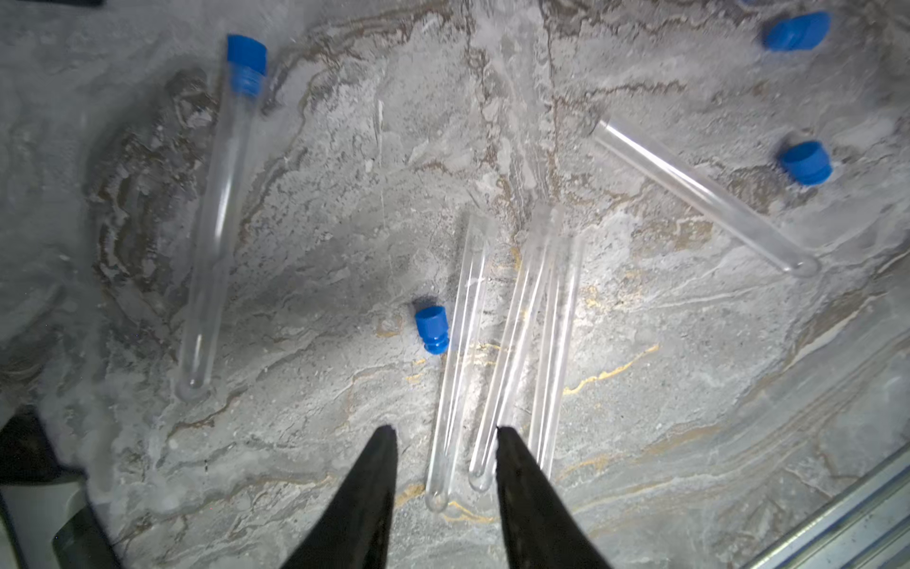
(1) left or right for the test tube at (614, 131)
(A) right
(B) left
Solution: (A) right
(2) Going 20 centimetres along the direction the fingers point: short of the test tube at (614, 131) still?
(A) No
(B) Yes
Solution: (A) No
(3) Report the distance the blue stopper at (431, 316) lies ahead of the fingertips along the gripper's heading.
(A) 7.1 centimetres
(B) 4.3 centimetres
Solution: (A) 7.1 centimetres
